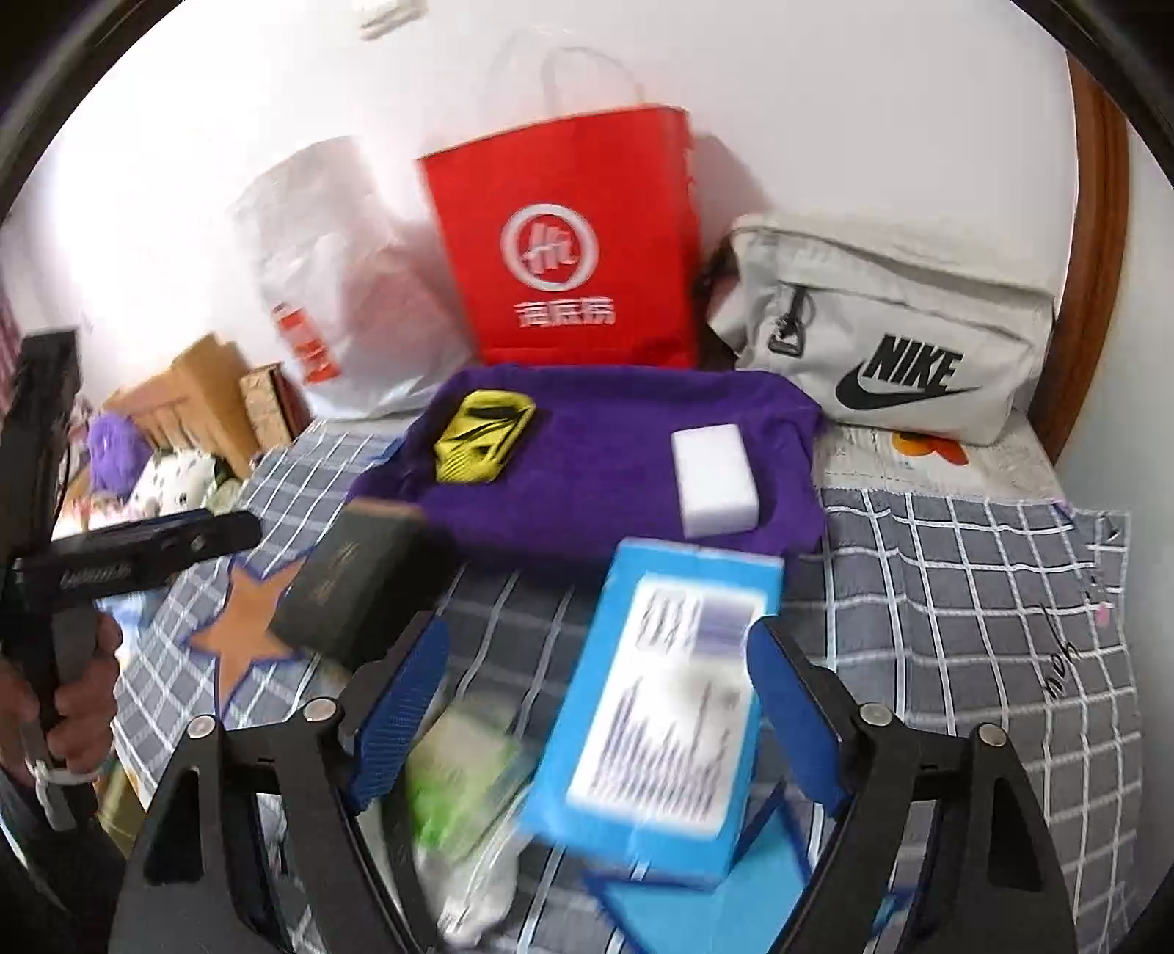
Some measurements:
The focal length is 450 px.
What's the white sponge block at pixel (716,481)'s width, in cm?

5.2cm

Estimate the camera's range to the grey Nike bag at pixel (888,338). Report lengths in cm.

29.5cm

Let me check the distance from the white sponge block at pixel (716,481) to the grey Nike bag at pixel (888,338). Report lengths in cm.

19.7cm

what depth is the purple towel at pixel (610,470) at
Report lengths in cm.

36.3cm

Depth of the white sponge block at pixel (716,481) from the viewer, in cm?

29.6cm

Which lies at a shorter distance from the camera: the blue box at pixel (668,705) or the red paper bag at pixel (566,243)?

the blue box

